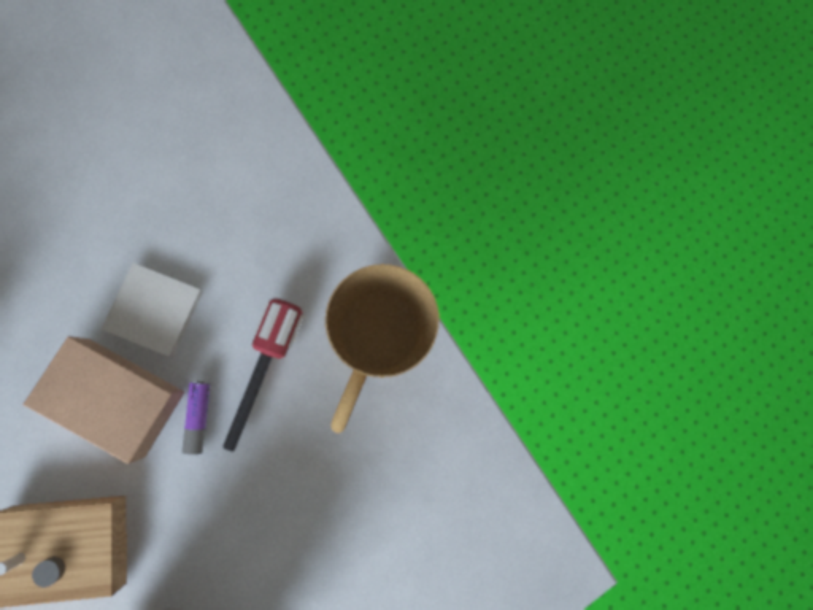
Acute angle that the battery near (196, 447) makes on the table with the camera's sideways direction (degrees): 86
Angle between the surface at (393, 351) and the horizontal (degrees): 0
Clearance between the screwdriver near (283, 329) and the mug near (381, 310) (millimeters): 26
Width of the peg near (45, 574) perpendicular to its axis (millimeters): 16
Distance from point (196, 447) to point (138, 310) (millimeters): 108
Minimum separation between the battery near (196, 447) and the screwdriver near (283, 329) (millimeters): 16
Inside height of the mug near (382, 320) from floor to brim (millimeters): 78
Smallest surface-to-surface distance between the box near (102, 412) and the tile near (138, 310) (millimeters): 11
